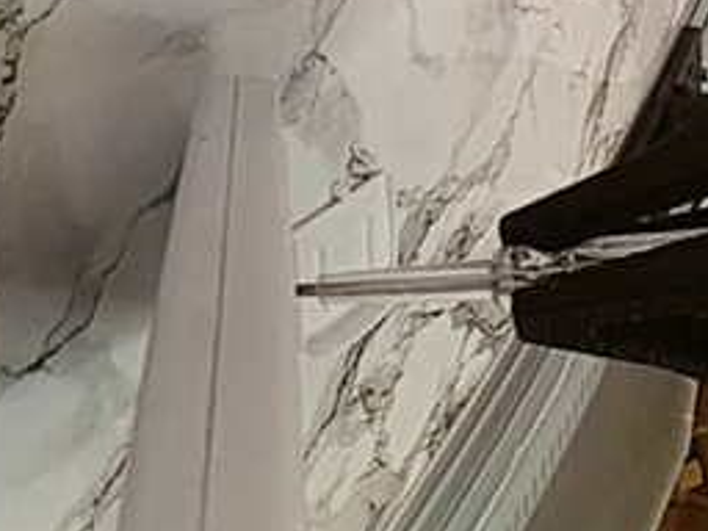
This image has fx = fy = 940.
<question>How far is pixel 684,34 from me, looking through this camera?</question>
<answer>58.7 centimetres.</answer>
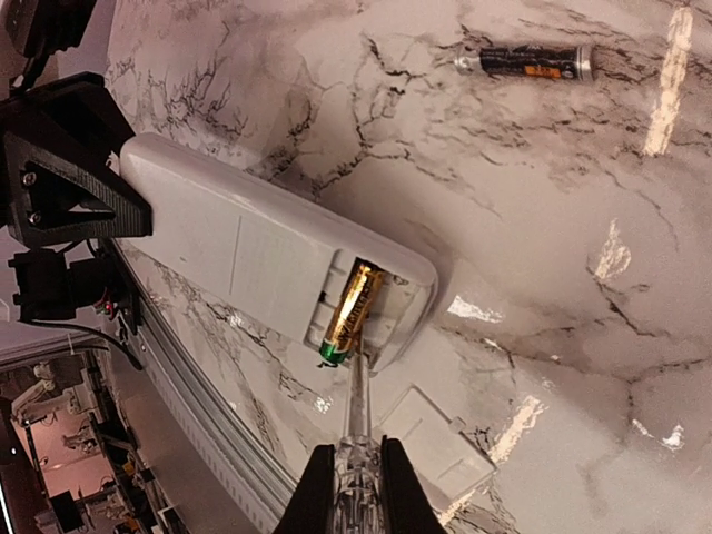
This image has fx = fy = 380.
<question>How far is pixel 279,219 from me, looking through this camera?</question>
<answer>11.9 centimetres.</answer>
